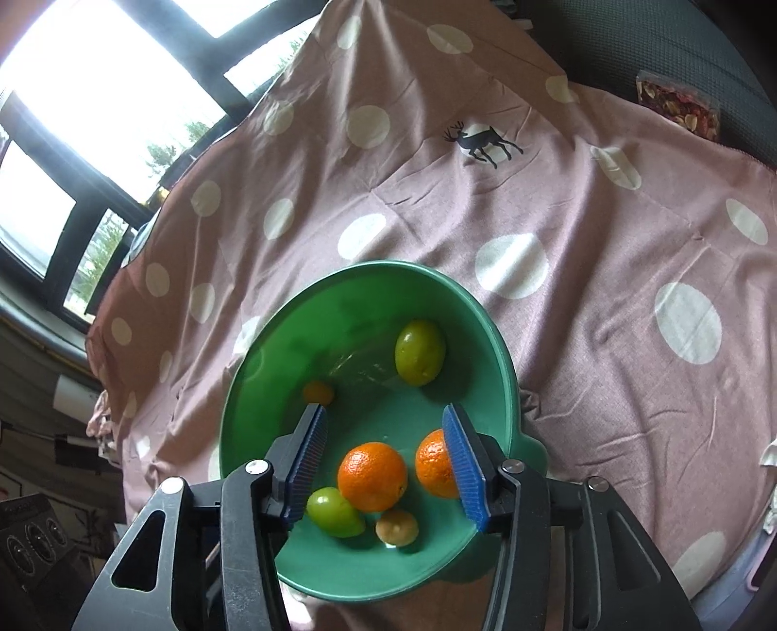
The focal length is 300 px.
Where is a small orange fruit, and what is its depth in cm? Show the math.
Position in the image: (318, 392)
Edges: (302, 389), (334, 395)
Span in the image = sqrt((334 - 302)^2 + (395 - 389)^2) = 33 px
Actual span: about 2.9 cm
Distance = focal length * actual span / span in the image = 300 * 2.9 / 33 = 26.4 cm
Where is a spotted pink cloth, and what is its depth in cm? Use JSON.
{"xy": [583, 233], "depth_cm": 19.7}
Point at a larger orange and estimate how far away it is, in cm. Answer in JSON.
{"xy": [372, 476], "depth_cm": 16.4}
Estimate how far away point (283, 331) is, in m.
0.229
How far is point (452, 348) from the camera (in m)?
0.202
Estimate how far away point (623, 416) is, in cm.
13.6
